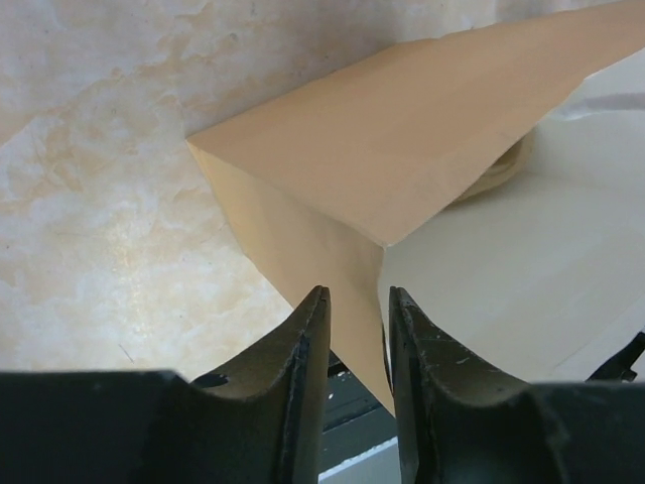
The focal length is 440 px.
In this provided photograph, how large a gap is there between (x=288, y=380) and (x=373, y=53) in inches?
14.39

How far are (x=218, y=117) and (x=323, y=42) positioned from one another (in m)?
0.11

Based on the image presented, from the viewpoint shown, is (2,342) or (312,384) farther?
(2,342)

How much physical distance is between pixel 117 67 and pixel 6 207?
119mm

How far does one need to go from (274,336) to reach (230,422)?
55 mm

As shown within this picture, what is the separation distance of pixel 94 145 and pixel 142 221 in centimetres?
6.2

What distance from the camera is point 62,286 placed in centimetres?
33.1

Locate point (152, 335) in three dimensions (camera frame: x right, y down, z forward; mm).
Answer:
(-138, 77, 369)

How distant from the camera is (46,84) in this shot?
11.61 inches

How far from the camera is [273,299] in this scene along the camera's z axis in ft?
1.34

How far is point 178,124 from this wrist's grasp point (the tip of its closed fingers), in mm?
245

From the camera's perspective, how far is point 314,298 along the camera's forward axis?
131 millimetres

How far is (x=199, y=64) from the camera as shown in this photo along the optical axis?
329mm

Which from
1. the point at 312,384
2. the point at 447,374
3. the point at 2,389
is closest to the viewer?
the point at 2,389

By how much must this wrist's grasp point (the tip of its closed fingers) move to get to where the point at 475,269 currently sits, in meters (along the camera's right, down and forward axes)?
(0.082, -0.002, 0.115)

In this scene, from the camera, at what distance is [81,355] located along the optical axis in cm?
34.9

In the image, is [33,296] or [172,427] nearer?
[172,427]

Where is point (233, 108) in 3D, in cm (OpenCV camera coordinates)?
(-6.9, -10.5, 34.8)

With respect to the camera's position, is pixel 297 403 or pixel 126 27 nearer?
pixel 297 403

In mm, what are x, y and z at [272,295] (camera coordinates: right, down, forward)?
(-45, 50, 408)

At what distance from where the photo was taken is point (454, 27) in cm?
41.4

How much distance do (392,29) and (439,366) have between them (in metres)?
0.38

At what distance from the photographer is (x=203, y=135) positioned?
12.89 inches

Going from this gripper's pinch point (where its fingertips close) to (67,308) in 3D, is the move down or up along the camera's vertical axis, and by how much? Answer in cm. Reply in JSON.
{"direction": "down", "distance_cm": 2.9}

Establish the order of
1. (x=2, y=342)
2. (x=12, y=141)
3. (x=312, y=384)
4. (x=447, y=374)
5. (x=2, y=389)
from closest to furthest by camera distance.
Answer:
(x=2, y=389)
(x=447, y=374)
(x=312, y=384)
(x=12, y=141)
(x=2, y=342)

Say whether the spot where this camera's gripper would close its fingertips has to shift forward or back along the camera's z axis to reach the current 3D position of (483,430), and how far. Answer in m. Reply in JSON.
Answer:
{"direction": "back", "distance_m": 0.102}

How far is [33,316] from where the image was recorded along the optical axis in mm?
328
